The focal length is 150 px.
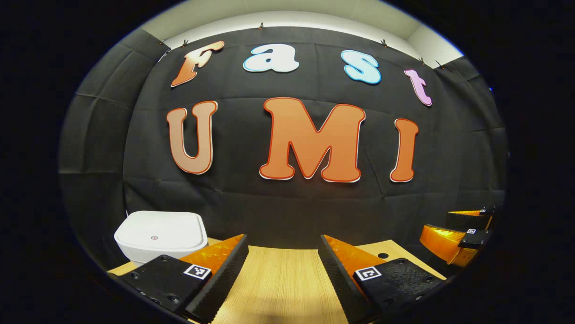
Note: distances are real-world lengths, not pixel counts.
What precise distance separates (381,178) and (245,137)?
0.55 meters

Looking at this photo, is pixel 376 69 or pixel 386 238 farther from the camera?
pixel 386 238

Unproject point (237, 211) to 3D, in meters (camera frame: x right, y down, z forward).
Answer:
(-0.195, 0.217, 0.541)

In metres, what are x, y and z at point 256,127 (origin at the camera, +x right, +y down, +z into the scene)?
(-0.109, -0.141, 0.516)

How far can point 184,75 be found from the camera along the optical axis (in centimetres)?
50.2

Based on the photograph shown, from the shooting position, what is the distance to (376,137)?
1.651 ft

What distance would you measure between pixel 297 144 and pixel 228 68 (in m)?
0.49

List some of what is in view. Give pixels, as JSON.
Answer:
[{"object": "garbage bin", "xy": [160, 237]}]

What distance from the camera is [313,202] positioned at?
54.2cm

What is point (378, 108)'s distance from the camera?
495 millimetres

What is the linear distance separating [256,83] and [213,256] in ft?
2.02

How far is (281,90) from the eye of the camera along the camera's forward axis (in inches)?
20.31

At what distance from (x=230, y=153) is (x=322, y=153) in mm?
326

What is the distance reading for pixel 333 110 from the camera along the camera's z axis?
1.663 ft

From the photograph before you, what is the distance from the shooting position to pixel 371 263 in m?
0.07

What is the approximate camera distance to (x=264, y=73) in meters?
0.51
